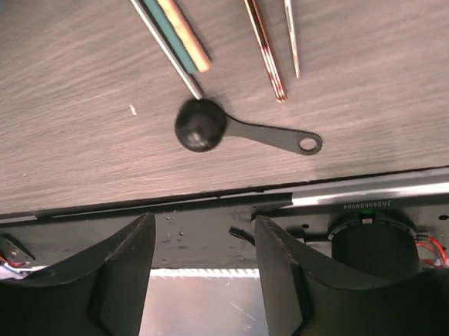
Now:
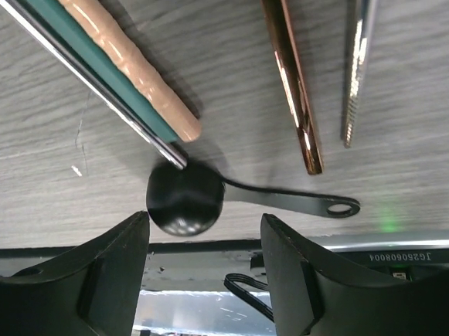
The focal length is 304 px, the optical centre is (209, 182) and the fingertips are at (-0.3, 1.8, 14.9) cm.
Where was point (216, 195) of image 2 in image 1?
[221, 125]
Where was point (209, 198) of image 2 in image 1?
[216, 125]
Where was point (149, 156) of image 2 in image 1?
[180, 94]
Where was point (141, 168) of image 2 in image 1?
[174, 106]
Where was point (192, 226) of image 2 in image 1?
[203, 142]
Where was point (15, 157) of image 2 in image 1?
[97, 98]
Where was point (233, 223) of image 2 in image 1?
[235, 166]
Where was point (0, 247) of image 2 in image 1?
[58, 206]
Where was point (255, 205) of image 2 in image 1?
[249, 143]
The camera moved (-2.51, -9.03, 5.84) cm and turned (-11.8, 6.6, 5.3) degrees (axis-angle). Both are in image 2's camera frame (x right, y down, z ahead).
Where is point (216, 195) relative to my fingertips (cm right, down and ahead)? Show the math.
Same point in image 1: (221, 125)
Lens distortion: small
Without the rotation = (221, 125) rotated by (11.8, -6.6, -5.3) degrees = (177, 57)
Shift in y = 57 − 195 = -138 px
Pixels from centre = 57 − 182 = -125 px
Depth = (focal length × move down − pixels from centre × move ahead) ÷ shift = (304 × (-9.03) − (-125) × 5.84) ÷ (-138) = (-2745.12 − (-730)) ÷ (-138) = -2015.12 ÷ (-138) = 14.6 cm
Right of the camera = (x − centre x) × depth ÷ focal length = (216 − 209) × 14.6 ÷ 304 = 0.3 cm
Down from the camera = (y − centre y) × depth ÷ focal length = (195 − 182) × 14.6 ÷ 304 = 0.6 cm
From the fingertips = (right, down, depth) − fingertips = (0.3, 0.6, 14.6) − (-0.3, 1.8, 14.9) = (0.6, -1.2, -0.3) cm
Would closing now pinch that exact spot? maybe
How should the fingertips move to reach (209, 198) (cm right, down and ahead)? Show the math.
Same point in image 1: (216, 125)
Lens distortion: small
Without the rotation = (216, 125) rotated by (11.8, -6.6, -5.3) degrees = (171, 57)
Shift in y = 57 − 198 = -141 px
Pixels from centre = 57 − 182 = -125 px
Depth = (focal length × move down − pixels from centre × move ahead) ÷ shift = (304 × (-9.03) − (-125) × 5.84) ÷ (-141) = (-2745.12 − (-730)) ÷ (-141) = -2015.12 ÷ (-141) = 14.3 cm
Right of the camera = (x − centre x) × depth ÷ focal length = (209 − 209) × 14.3 ÷ 304 = 0.0 cm
Down from the camera = (y − centre y) × depth ÷ focal length = (198 − 182) × 14.3 ÷ 304 = 0.8 cm
From the fingertips = (right, down, depth) − fingertips = (0.0, 0.8, 14.3) − (-0.3, 1.8, 14.9) = (0.3, -1.0, -0.6) cm
Would closing now pinch that exact spot? maybe
